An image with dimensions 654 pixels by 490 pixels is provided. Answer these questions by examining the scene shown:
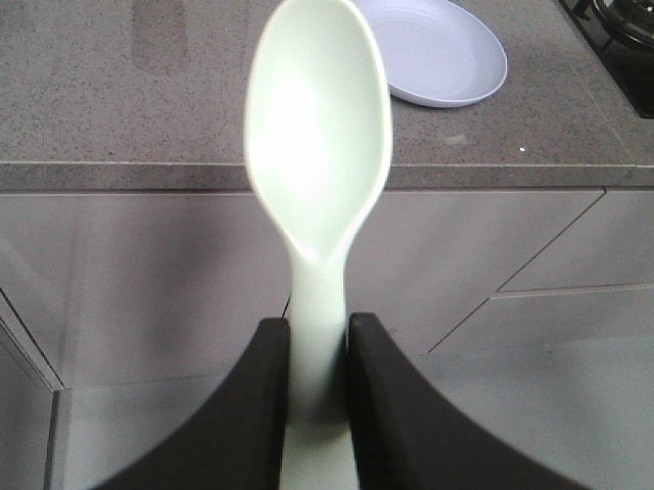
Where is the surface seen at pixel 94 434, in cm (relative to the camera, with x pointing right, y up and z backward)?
(-44.6, -42.4, -101.9)

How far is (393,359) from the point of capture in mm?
95

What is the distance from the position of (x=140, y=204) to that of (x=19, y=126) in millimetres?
134

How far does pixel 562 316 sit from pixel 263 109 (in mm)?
1183

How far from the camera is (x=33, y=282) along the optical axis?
2.188 ft

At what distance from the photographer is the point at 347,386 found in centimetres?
11.2

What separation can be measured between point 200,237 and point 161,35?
245 mm

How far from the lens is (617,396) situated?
4.619 ft

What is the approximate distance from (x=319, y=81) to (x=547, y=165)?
21.35 inches

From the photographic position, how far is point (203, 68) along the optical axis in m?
0.58

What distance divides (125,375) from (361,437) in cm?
94.1

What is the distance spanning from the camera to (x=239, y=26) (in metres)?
0.64

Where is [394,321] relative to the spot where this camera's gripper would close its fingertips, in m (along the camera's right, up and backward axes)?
(0.155, -0.166, -0.887)

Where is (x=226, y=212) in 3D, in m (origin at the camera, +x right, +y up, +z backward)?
(-0.106, 0.012, -0.591)

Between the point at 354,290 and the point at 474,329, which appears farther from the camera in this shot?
the point at 474,329

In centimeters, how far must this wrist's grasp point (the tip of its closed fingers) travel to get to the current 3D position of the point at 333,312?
1.2

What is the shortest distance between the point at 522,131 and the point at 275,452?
628mm

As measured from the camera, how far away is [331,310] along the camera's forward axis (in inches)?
4.48

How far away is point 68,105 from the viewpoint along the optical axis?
1.686 feet

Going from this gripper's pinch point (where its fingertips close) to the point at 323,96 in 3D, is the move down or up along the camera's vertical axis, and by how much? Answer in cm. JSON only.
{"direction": "up", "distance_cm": 6.5}

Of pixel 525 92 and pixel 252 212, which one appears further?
pixel 525 92

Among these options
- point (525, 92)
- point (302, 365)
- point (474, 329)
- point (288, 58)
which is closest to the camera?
point (302, 365)

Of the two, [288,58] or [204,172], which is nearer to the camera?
[288,58]

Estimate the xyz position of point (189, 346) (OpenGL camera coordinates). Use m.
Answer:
(-0.241, -0.234, -0.958)

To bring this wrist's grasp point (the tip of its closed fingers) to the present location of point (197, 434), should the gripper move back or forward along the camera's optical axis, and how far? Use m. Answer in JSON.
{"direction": "back", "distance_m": 0.049}

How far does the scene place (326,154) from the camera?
0.13 metres

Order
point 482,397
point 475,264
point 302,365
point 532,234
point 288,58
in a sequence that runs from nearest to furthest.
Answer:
point 302,365 < point 288,58 < point 532,234 < point 475,264 < point 482,397
